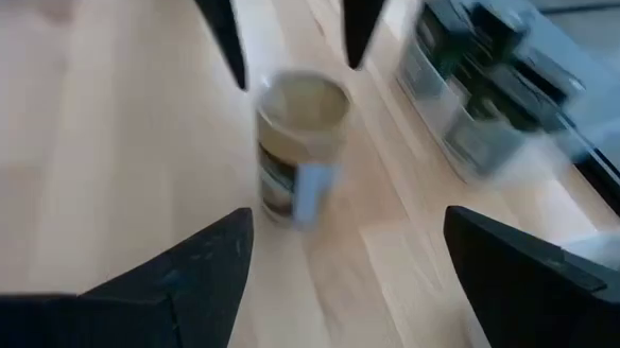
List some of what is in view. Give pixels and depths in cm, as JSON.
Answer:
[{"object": "jar", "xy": [296, 145], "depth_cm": 19.4}]

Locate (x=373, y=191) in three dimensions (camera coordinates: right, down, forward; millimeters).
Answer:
(56, 15, 304)

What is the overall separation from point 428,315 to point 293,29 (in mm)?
355

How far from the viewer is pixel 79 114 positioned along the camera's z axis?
12.68 inches

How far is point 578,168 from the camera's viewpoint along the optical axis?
34.0cm

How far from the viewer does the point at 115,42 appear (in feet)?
1.259

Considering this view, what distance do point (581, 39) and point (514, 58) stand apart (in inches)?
101.26

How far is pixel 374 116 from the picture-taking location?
1.168 feet

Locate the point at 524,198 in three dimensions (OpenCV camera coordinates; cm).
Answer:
(19.9, 2.3, 31.4)

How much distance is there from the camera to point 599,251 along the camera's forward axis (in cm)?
20.7

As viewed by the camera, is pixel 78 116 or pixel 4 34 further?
pixel 4 34

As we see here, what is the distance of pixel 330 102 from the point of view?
0.690 ft

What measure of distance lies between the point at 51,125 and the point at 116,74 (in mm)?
82

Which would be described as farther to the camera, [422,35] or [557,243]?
[422,35]

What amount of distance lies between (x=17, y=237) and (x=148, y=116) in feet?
0.460

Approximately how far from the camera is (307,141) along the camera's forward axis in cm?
19.1

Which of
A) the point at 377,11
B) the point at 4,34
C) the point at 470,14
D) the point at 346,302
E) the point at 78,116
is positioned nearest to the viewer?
the point at 377,11

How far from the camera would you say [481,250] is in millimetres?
85
